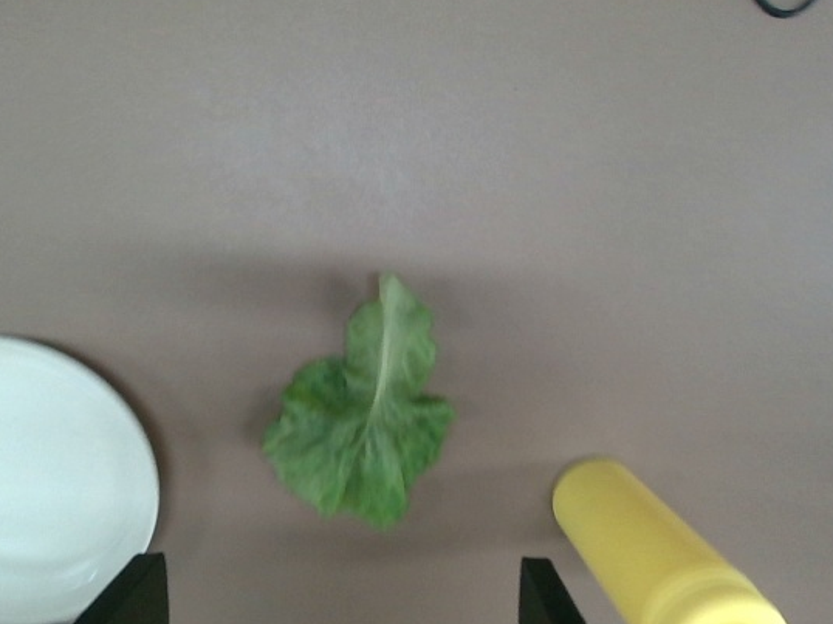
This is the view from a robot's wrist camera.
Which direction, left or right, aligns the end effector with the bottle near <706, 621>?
Right
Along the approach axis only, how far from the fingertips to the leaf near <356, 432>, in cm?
23.5 centimeters
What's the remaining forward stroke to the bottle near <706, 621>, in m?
0.104 meters
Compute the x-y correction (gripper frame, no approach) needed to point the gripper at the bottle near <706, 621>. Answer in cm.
Right 16.0 centimeters, down 7.8 centimeters
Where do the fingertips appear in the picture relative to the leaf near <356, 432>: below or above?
Below
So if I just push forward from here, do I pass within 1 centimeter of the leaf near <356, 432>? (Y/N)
N
